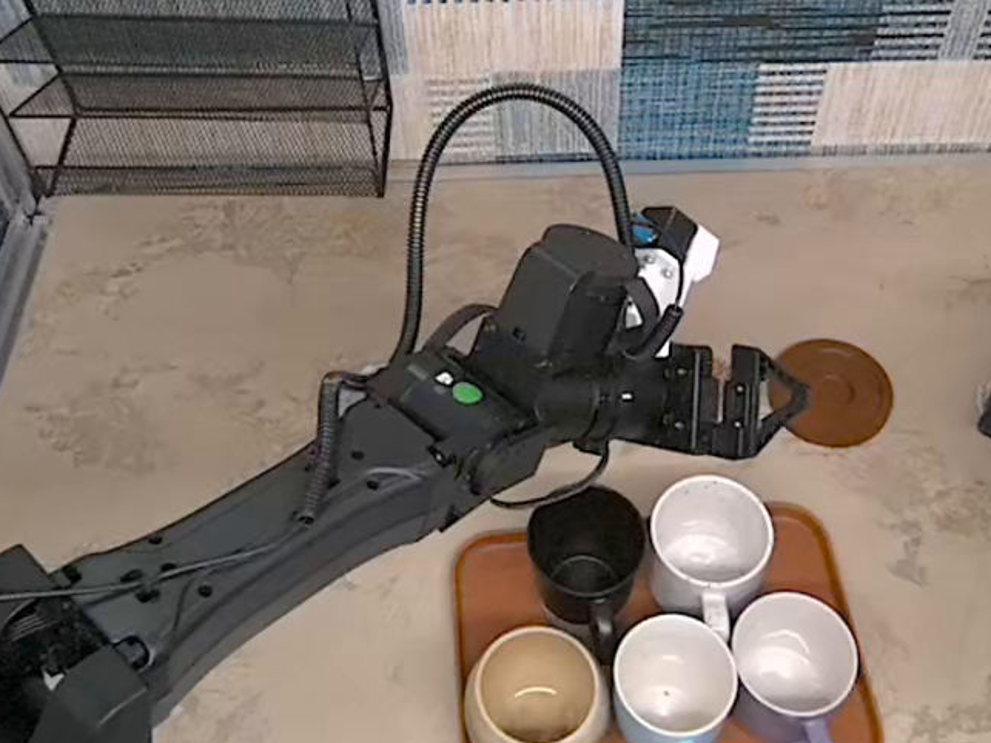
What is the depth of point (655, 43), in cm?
115.8
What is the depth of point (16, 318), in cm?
113.3
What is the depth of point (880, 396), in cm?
103.6
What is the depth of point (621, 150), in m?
1.255
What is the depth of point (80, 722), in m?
0.426
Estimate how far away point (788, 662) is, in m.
0.875
